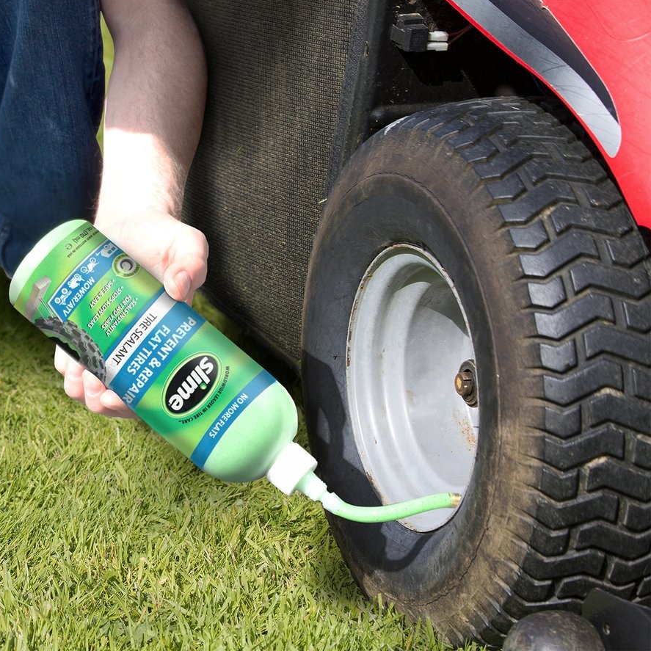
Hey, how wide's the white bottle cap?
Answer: 0.034 m.
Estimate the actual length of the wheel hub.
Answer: 0.225 m.
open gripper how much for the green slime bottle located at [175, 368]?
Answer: 0.085 m.
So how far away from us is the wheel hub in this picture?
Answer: 1.138 m.
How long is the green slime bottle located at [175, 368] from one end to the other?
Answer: 0.321 m.
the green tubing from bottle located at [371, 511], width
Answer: 0.012 m.
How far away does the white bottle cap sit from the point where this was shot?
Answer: 1.040 m.
